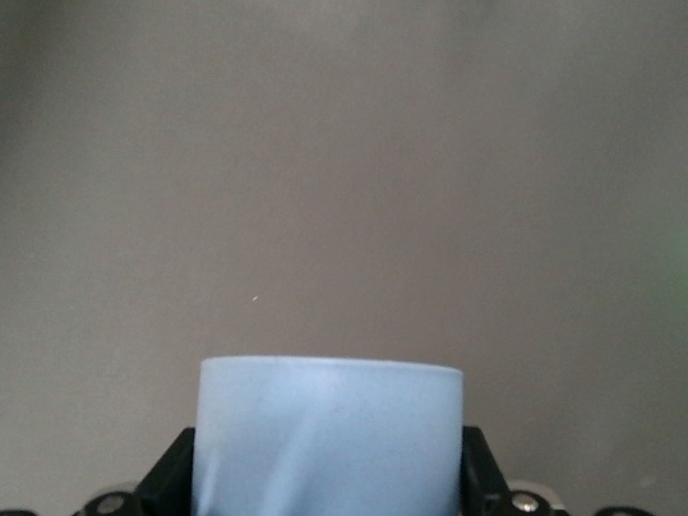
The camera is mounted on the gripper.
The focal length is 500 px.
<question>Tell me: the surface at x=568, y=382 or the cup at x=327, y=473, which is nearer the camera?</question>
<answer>It looks like the cup at x=327, y=473 is nearer.</answer>
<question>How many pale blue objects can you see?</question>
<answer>There is one pale blue object.</answer>
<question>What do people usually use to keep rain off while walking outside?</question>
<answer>An umbrella</answer>
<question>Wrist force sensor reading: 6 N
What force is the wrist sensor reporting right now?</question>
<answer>6 N</answer>
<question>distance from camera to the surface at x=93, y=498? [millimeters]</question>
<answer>It's 111 mm away.</answer>
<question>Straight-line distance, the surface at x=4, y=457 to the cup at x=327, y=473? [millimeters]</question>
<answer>I'd say 664 mm.</answer>
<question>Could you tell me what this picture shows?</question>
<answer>A pale blue, cup-like object sits between the black fingers of a gripper, in front of a plain greyish-brown surface.</answer>
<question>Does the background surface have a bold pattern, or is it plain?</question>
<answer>It is plain greyish-brown, with only soft changes in shade.</answer>
